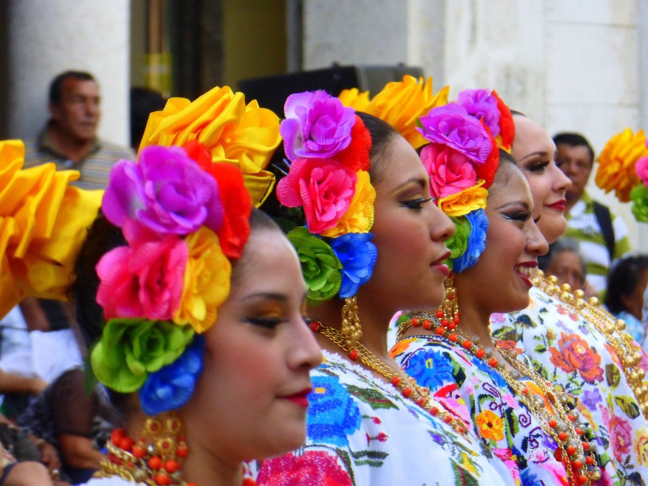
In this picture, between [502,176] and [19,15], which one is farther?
[19,15]

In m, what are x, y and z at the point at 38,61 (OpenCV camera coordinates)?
(-1.30, -0.82, 10.34)

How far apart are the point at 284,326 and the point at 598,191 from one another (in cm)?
1192

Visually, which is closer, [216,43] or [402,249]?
[402,249]

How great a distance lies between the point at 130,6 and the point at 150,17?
297mm

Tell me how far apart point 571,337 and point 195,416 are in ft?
11.6

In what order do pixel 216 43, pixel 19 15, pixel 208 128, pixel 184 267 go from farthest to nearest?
pixel 216 43, pixel 19 15, pixel 208 128, pixel 184 267

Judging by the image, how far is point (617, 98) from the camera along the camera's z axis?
16016 mm

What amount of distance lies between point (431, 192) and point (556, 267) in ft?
15.3

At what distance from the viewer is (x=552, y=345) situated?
6.91m

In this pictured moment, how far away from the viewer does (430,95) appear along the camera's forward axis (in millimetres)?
6551

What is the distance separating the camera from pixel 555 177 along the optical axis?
738 cm

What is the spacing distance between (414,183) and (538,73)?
981 cm

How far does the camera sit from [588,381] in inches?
268

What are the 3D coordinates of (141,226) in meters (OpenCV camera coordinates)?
(-0.28, -0.03, 3.49)

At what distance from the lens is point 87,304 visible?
3766mm

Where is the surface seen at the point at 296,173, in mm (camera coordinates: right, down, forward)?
(-59, -147, 4840)

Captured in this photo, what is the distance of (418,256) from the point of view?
5.14 m

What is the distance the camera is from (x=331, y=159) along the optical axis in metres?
4.95

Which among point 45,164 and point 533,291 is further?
point 533,291

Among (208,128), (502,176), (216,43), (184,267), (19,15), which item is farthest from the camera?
(216,43)

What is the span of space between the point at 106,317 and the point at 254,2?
43.0 feet

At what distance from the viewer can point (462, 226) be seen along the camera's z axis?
5.98m
